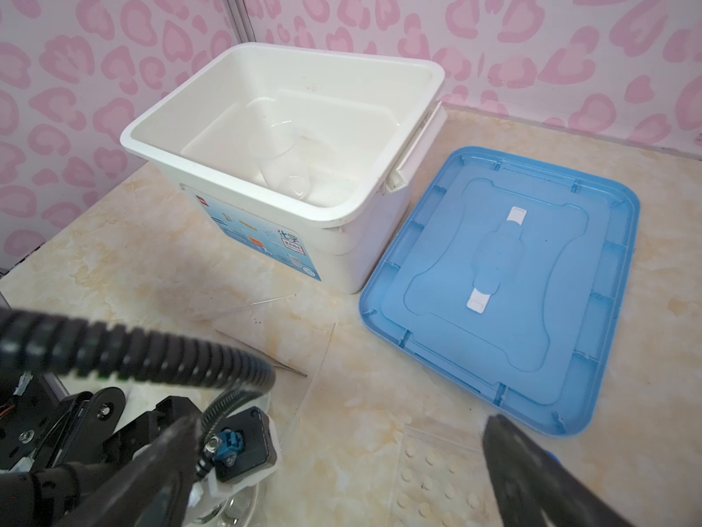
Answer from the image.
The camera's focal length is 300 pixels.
Tell me the distance from the camera to the surface at (534, 394). Somewhere near 296 mm.
What distance is the surface at (356, 406) from the camera at? The surface at (356, 406) sits about 315 mm away.
distance from camera to the surface at (223, 163)? Looks like 459 mm.
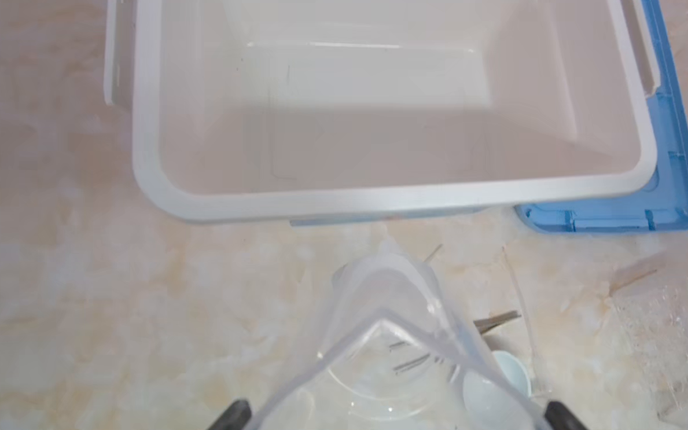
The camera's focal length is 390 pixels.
Tell me the distance from the camera to the surface at (471, 230). Somewhere near 400 mm.
What distance is the surface at (624, 19) from the camera at? The surface at (624, 19) sits about 259 mm away.
distance from camera to the surface at (666, 192)? Looks like 423 mm.
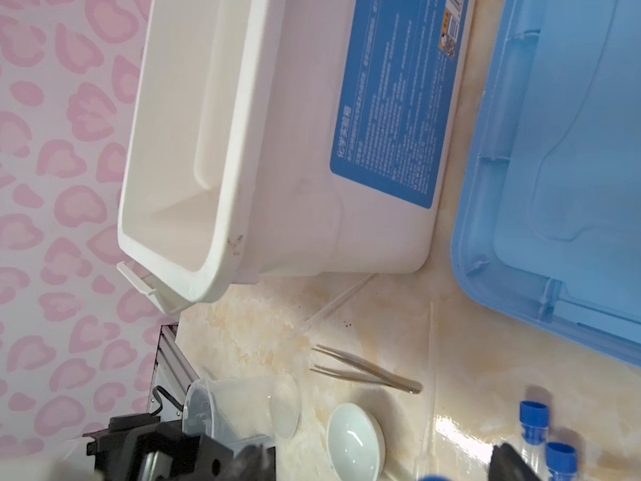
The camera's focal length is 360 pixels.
Tell me the distance from the camera to the surface at (542, 174). Somewhere near 206 mm.
What distance is the surface at (382, 13) from the camera at? The surface at (382, 13) sits about 208 mm away.
distance from camera to the surface at (231, 211)? Looks like 150 mm.
